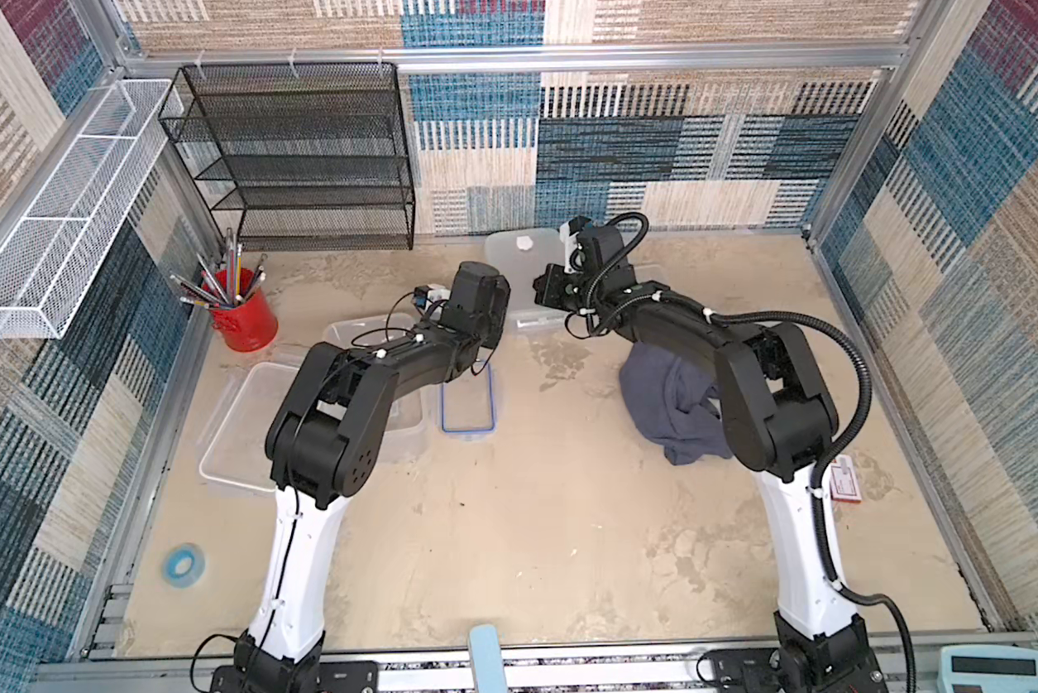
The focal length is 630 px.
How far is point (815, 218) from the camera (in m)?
1.223
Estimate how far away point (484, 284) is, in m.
0.841
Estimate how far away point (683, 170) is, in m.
1.167
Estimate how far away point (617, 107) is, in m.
1.058
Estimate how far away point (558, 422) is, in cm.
99.3
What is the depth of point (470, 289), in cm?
82.8
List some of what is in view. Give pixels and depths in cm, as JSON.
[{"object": "black mesh shelf rack", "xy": [297, 151], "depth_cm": 110.8}]
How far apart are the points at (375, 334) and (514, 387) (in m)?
0.318
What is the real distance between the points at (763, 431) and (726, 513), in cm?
34.6
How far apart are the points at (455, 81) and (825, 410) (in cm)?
72.0
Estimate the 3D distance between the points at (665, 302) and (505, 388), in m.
0.359
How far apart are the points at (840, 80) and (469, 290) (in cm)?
71.1
